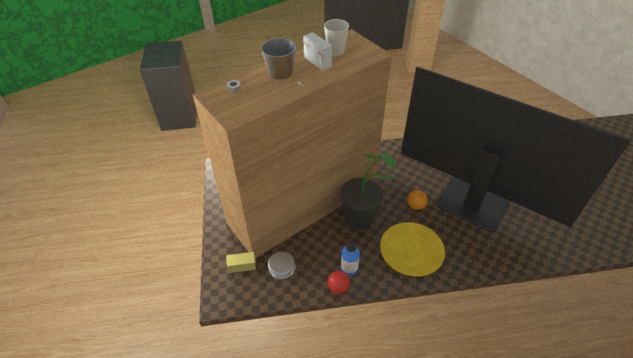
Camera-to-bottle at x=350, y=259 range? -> ~1.34 meters
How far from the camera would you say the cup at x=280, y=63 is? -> ~1.13 meters
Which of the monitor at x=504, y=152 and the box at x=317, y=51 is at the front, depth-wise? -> The box
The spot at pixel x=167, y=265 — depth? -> ~2.44 meters
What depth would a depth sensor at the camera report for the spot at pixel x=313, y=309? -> ~1.35 meters
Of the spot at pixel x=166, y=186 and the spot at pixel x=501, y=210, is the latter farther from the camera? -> Nope
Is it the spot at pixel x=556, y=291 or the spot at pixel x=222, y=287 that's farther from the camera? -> The spot at pixel x=556, y=291
